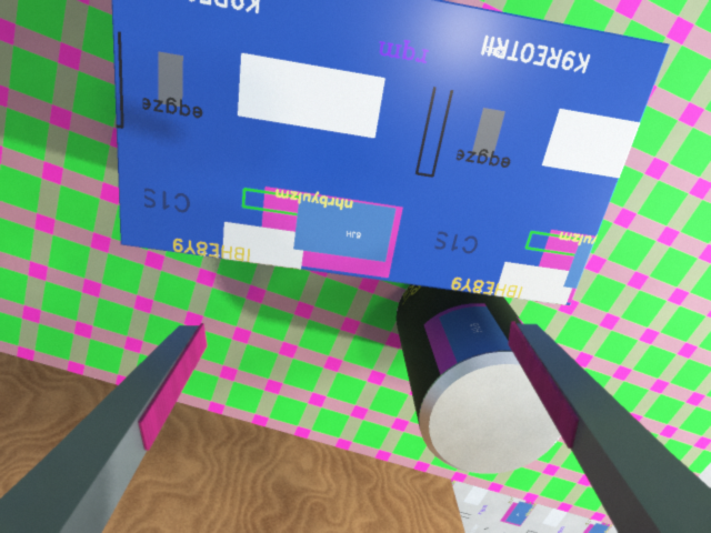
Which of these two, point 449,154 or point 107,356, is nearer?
point 449,154

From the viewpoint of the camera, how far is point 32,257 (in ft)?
0.968

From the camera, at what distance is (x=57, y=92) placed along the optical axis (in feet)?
0.845

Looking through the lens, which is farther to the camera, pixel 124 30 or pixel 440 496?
pixel 440 496

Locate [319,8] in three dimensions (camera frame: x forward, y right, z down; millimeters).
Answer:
(160, -13, -91)

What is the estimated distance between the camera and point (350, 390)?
1.124 feet

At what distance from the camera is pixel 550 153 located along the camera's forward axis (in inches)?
7.17

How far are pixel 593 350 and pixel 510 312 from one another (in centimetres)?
12.6

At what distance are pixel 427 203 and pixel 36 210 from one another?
24.7 cm

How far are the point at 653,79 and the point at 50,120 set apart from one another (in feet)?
0.995

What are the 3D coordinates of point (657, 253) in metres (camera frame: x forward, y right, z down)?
(0.306, 0.203, -0.009)

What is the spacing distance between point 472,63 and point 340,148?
5.8cm

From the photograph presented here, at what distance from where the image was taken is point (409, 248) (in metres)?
0.196

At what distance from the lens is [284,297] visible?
311mm

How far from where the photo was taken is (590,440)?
0.074m

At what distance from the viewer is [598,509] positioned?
1.308ft

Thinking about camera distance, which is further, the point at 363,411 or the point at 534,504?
the point at 534,504
